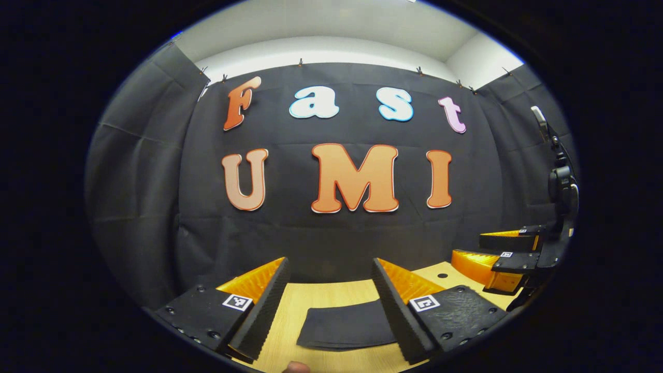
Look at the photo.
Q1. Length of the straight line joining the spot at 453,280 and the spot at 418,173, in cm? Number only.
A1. 58.6

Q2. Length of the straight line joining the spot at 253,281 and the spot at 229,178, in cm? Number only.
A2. 64.2

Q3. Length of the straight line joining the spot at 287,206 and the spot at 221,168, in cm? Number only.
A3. 36.2

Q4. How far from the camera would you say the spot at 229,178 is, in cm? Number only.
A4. 59.9

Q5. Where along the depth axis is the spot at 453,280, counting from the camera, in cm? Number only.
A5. 47.7

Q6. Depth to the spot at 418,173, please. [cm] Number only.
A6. 62.8

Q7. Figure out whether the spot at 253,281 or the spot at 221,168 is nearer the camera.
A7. spot at 253,281

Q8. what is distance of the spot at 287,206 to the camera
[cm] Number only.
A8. 62.1

